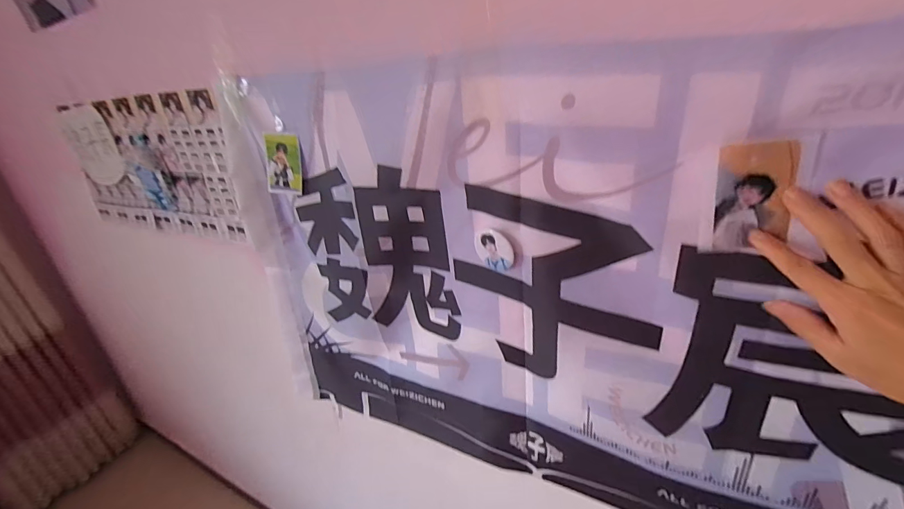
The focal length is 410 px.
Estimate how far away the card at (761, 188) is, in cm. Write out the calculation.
Edges: (750, 143), (750, 251)
True size ~ 9.3 cm
Size in pixels = 251 - 143 = 108 px
Distance from the camera = focal length * true size / size in pixels = 410 * 9.3 / 108 = 35.3 cm
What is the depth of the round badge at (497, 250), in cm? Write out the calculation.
Edges: (494, 230), (494, 270)
True size ~ 4.9 cm
Size in pixels = 270 - 230 = 40 px
Distance from the camera = focal length * true size / size in pixels = 410 * 4.9 / 40 = 50.2 cm
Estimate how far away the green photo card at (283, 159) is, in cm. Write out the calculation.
Edges: (280, 132), (286, 192)
True size ~ 9.1 cm
Size in pixels = sqrt((286 - 280)**2 + (192 - 132)**2) = 60 px
Distance from the camera = focal length * true size / size in pixels = 410 * 9.1 / 60 = 62.2 cm
